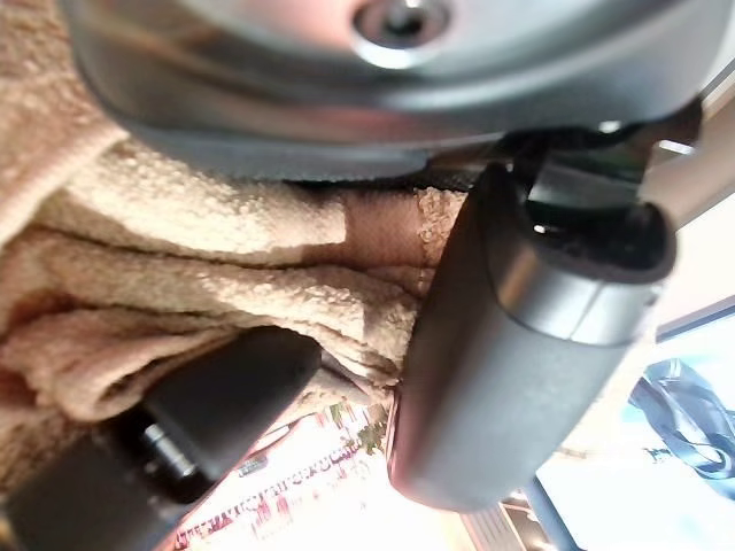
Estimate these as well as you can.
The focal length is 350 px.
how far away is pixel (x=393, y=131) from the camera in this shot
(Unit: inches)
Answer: about 2.2 inches
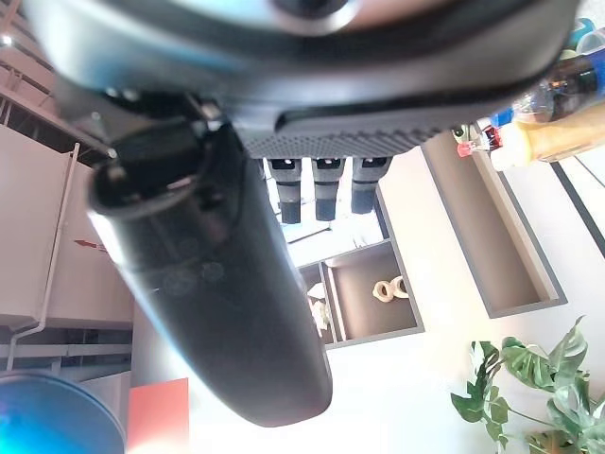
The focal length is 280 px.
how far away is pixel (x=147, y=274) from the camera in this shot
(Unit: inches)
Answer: about 2.2 inches
